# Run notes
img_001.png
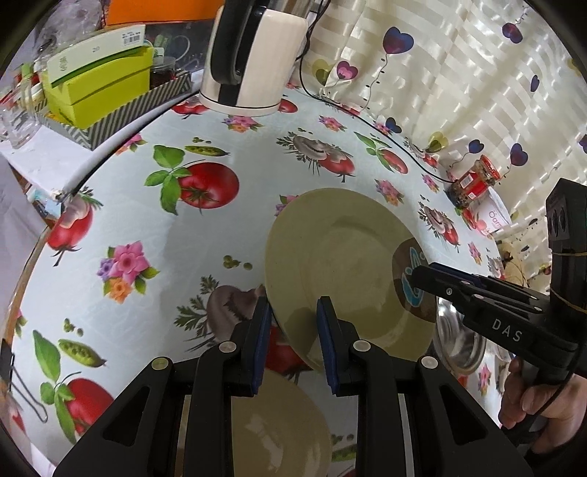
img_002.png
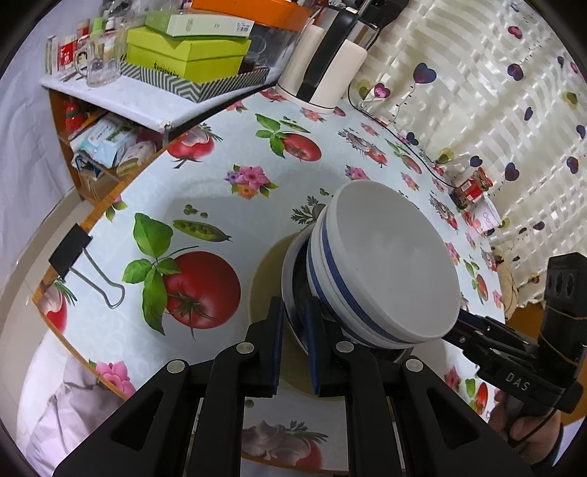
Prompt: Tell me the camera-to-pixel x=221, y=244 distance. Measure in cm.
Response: approximately 19.8 cm

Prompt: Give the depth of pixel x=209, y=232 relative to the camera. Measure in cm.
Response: approximately 19.9 cm

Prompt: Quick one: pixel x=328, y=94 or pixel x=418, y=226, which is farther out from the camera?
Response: pixel x=328, y=94

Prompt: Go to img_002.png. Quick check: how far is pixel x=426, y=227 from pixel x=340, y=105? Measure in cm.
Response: approximately 51.3 cm

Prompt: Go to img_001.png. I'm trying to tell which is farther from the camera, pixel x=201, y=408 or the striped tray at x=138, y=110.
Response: the striped tray at x=138, y=110

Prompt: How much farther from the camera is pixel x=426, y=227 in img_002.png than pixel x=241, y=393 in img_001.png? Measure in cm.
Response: 8.1 cm

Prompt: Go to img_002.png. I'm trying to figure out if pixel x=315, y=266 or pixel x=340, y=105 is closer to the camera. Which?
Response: pixel x=315, y=266

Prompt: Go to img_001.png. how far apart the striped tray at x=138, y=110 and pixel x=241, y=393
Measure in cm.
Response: approximately 36.7 cm

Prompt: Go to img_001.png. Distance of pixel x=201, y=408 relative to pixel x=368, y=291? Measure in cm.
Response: approximately 13.6 cm

